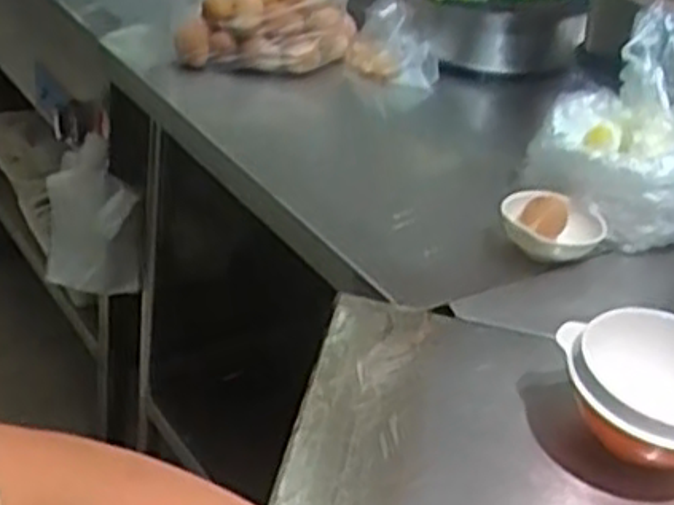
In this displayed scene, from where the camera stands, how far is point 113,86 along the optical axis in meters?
1.336

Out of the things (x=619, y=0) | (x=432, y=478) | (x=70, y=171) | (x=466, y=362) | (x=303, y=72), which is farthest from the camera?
(x=70, y=171)

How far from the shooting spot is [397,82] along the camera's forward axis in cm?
129.8

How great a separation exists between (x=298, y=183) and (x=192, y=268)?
39.2 centimetres

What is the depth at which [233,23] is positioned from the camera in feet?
3.985

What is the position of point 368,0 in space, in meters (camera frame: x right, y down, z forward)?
(0.047, -0.376, 1.432)

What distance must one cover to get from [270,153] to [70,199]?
0.325m

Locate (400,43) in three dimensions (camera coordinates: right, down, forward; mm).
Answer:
(87, -285, 1309)

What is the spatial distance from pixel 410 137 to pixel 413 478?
0.750 meters

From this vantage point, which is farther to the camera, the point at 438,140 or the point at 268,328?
the point at 268,328

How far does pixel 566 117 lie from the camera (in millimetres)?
1045

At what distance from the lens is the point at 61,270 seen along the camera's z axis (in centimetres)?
148.0

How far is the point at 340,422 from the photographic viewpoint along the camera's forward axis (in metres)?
0.718

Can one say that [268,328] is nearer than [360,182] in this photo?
No

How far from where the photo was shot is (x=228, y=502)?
1.066 ft

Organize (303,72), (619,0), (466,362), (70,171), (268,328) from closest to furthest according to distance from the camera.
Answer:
(466,362), (619,0), (303,72), (70,171), (268,328)

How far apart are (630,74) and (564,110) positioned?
0.246 ft

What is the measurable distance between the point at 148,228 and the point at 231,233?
9.89 inches

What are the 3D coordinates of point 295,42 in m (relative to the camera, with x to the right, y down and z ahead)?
(-0.055, -0.278, 1.263)

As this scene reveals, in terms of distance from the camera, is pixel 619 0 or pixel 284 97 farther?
pixel 284 97

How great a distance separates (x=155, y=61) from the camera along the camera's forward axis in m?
1.254

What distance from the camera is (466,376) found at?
79.2 cm

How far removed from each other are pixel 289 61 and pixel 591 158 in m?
0.468
